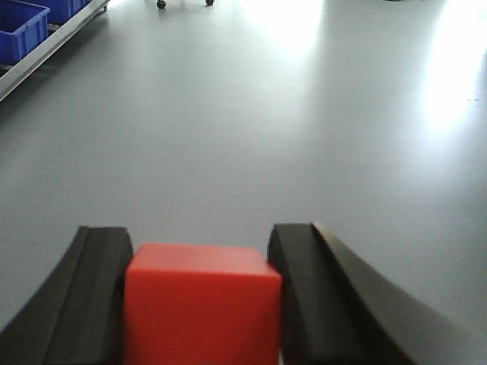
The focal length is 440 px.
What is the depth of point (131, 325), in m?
0.099
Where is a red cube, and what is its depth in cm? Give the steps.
Location: (203, 304)
Edge pixels: (124, 304), (280, 304)
Size in pixels = 280 - 124 = 156 px
Physical size ≈ 3.4 cm
Distance = focal length × physical size / size in pixels = 440 × 3.4 / 156 = 9.6 cm
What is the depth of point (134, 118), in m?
2.022
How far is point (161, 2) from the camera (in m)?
3.205
